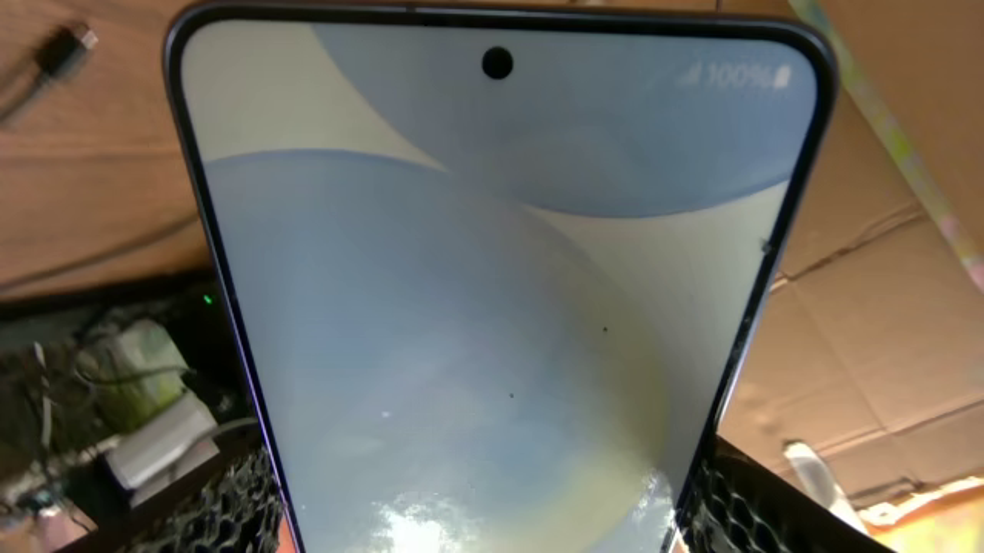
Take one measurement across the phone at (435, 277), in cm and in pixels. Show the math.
Actual span ≈ 7.7 cm
Endpoints: (220, 276), (770, 280)
Apparent span = √((770 - 220)² + (280 - 276)²) = 550 px
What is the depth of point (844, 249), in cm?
79.7
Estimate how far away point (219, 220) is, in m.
0.068
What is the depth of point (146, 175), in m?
0.334
